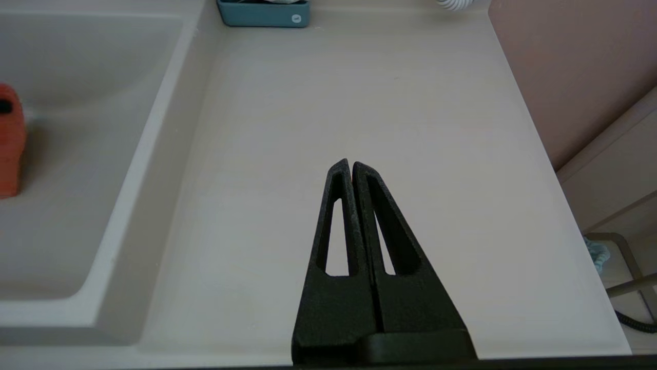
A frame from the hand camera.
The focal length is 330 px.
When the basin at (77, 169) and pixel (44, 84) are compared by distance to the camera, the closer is the basin at (77, 169).
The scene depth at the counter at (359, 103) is 39.2 cm.
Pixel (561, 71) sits 59.7 cm from the camera.
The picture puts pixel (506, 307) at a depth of 27.1 cm.
